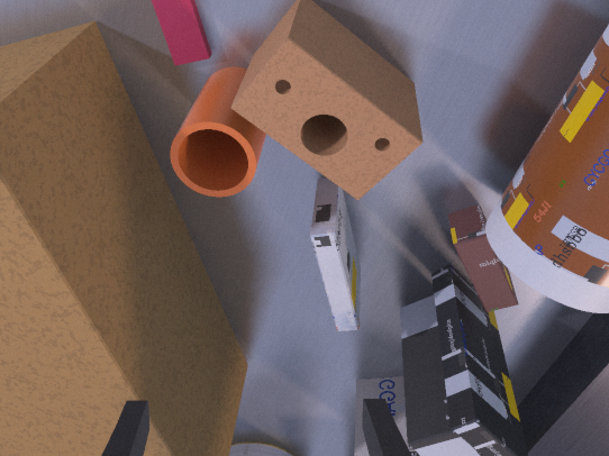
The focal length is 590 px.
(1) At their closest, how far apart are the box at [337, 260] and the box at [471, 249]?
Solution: 0.051 m
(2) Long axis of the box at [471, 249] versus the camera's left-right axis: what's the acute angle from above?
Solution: 63 deg
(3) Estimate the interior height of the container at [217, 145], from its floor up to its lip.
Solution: 0.054 m
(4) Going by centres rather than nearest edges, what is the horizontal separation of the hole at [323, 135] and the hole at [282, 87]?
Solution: 0.026 m
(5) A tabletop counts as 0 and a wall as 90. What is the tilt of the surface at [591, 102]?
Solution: 72 deg
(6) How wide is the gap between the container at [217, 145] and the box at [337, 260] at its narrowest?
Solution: 0.041 m
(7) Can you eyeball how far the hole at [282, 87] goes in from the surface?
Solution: 0.004 m
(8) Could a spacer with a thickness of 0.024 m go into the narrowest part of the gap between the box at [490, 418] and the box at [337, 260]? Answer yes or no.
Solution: yes
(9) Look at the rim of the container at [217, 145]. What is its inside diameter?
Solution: 0.030 m
